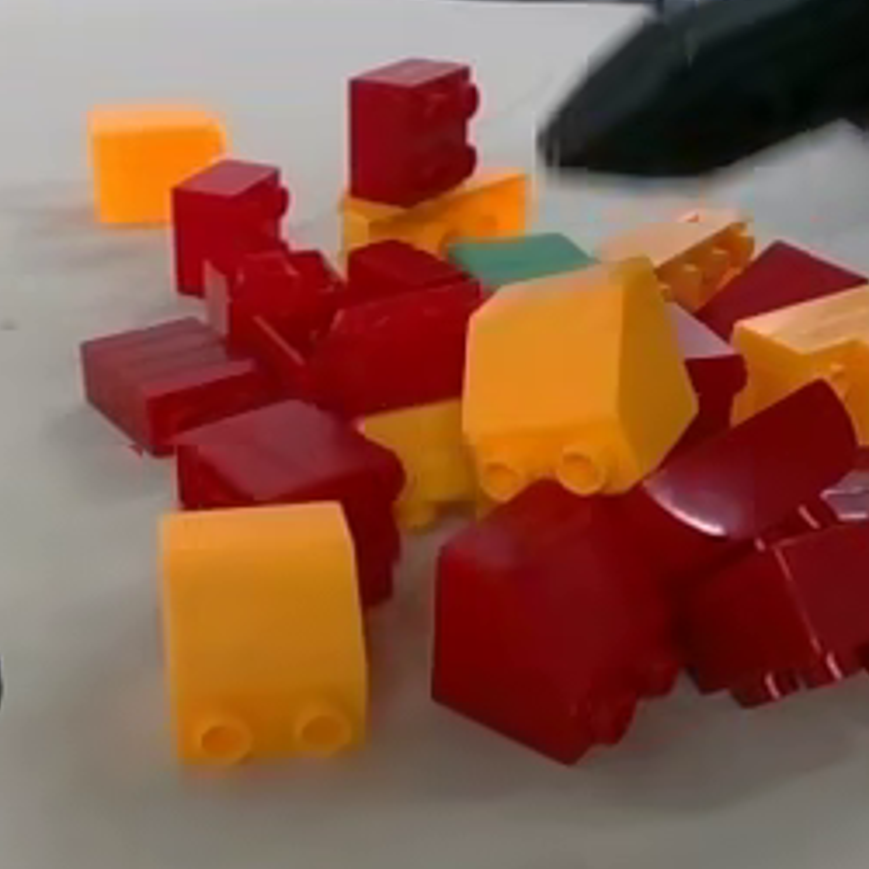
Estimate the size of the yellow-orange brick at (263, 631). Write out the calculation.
Real span ≈ 4.2 cm
Edges: (254, 510), (273, 756)
Span in the image = √((273 - 254)² + (756 - 510)²) = 247 px
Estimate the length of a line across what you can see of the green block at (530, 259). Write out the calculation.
Real span ≈ 3.3 cm
Edges: (461, 266), (589, 254)
Span in the image = √((589 - 461)² + (266 - 254)²) = 129 px
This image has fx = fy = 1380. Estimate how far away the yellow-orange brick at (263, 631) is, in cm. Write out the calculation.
Distance = focal length × real span / span in the image = 1380 × 4.2 / 247 = 23.5 cm
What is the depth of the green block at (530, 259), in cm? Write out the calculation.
Distance = focal length × real span / span in the image = 1380 × 3.3 / 129 = 35.3 cm
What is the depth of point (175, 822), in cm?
22.2
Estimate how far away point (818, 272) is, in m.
0.338
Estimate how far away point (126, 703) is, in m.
0.248
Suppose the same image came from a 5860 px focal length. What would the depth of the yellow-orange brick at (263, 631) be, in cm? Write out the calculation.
Distance = focal length × real span / span in the image = 5860 × 4.2 / 247 = 99.6 cm
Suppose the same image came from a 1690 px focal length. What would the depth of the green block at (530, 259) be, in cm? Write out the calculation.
Distance = focal length × real span / span in the image = 1690 × 3.3 / 129 = 43.2 cm
